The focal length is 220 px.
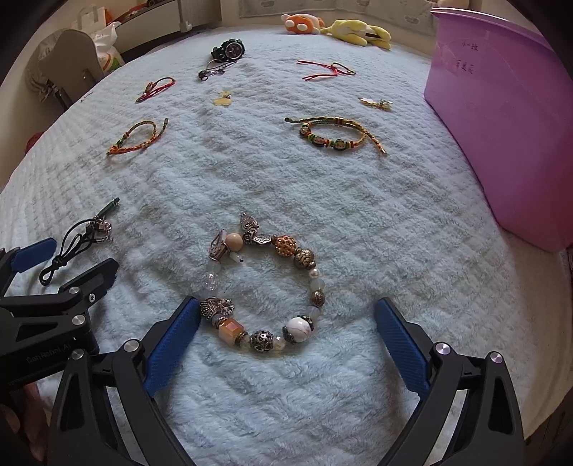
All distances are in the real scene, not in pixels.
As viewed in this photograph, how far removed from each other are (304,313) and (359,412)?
0.057 m

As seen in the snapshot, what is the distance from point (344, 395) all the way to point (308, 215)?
99 mm

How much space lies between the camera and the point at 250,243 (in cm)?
11.8

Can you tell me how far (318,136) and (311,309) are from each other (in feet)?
0.458

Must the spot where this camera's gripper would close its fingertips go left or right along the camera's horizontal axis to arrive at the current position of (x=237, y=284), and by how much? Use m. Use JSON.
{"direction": "left", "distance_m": 0.026}

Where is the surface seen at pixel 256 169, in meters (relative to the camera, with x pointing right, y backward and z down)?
(-0.022, -0.144, -0.052)

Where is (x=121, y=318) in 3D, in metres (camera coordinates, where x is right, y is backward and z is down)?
(-0.093, -0.092, 0.041)

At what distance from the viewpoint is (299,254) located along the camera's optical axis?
112mm

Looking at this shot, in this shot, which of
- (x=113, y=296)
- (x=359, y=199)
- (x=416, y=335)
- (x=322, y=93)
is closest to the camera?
(x=416, y=335)

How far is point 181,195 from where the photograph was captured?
13.3cm

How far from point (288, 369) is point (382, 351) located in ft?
0.152

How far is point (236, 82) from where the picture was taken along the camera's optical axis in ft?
0.758

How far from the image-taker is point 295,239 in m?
0.121

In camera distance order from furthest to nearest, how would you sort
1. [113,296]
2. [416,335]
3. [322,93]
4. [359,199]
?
[322,93] → [359,199] → [113,296] → [416,335]

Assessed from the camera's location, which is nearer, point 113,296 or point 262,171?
point 113,296

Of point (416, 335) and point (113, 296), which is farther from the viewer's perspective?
point (113, 296)

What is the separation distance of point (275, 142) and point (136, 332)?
161 mm

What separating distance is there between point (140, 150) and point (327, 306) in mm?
208

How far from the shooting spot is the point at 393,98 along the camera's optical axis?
237mm

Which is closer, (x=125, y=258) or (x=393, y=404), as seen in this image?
(x=393, y=404)

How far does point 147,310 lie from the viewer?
0.316 ft

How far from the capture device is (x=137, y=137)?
17.2 cm

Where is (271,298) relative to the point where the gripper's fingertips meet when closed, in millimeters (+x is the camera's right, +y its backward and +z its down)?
(-9, 25, -11)

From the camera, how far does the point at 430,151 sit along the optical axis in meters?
0.173

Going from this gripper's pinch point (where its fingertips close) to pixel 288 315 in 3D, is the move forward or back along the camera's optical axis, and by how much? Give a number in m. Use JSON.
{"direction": "back", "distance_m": 0.029}

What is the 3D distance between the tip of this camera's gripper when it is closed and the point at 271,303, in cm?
2.9

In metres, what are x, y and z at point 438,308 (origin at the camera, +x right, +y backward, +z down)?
(0.087, -0.101, 0.036)
